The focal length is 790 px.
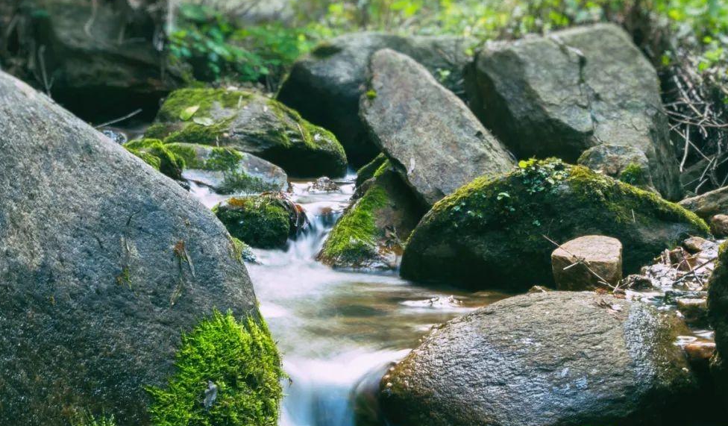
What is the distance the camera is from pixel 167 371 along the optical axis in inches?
120

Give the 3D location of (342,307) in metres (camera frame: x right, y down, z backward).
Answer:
(-0.15, 0.64, -5.36)

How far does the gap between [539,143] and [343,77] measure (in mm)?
2901

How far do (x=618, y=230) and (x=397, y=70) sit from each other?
10.4 ft

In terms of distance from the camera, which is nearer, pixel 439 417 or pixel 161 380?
pixel 161 380

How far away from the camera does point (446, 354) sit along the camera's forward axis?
397 centimetres

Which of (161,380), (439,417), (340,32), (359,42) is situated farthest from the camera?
(340,32)

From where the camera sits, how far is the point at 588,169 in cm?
598

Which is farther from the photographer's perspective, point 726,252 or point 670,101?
point 670,101

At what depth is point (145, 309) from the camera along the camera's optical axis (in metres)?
3.10

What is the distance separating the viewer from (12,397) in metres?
2.59

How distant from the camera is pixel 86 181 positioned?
10.5ft

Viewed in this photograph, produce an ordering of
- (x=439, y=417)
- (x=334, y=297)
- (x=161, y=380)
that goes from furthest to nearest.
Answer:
1. (x=334, y=297)
2. (x=439, y=417)
3. (x=161, y=380)

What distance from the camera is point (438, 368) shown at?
3908 millimetres

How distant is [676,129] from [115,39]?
762 cm

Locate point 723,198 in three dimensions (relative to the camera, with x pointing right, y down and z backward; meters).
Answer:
(3.05, -0.13, -6.66)

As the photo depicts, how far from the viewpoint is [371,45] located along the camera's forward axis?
408 inches

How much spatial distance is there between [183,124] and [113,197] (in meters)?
5.71

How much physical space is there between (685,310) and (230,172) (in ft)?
15.0

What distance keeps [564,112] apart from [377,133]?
2.10 meters

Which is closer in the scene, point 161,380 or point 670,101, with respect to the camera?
point 161,380

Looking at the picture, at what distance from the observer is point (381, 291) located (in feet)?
19.1

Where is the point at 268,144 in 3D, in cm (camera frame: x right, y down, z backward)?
(-104, -74, -850)
